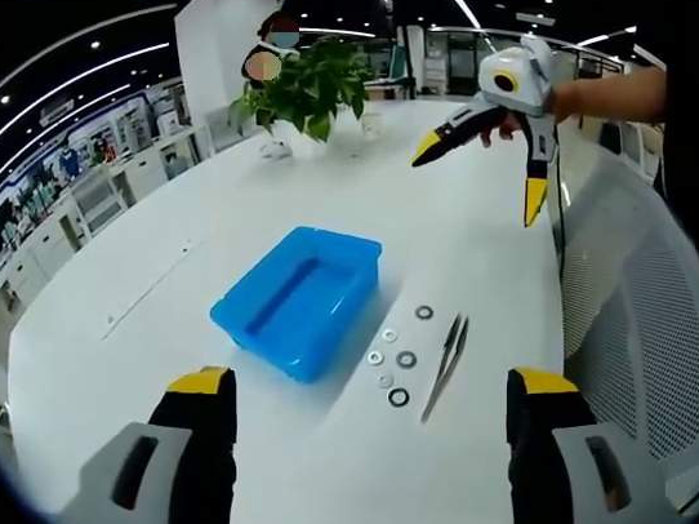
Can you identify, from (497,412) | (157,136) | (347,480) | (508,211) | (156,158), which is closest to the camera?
(347,480)

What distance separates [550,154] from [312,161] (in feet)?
1.965

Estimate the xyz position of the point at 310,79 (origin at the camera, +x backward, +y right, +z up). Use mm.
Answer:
(-520, -99, 416)

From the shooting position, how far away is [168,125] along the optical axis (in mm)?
2617

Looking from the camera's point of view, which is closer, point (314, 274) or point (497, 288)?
point (497, 288)

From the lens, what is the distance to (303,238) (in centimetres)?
34.7

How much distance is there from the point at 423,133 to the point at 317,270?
71.0 cm

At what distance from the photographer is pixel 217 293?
0.348m

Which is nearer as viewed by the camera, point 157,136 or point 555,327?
point 555,327

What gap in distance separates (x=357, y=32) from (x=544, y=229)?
614.9cm

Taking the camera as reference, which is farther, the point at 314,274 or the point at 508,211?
the point at 508,211

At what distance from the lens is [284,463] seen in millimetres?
177

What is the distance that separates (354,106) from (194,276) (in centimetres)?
55.7

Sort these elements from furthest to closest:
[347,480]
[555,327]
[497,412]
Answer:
[555,327] → [497,412] → [347,480]

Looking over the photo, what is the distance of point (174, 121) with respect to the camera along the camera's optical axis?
268.0 cm

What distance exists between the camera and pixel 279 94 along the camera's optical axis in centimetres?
56.0

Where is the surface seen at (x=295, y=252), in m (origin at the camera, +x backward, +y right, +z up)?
(-0.346, -0.069, 0.012)

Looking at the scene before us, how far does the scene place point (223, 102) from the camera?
8.402 ft

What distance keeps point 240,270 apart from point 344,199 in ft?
0.771

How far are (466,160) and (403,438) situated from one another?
2.061 feet

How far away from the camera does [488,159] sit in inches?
23.66

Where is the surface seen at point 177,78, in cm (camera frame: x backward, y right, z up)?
(-326.1, -314.2, 314.8)

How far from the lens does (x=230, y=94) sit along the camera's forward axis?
2.519 meters
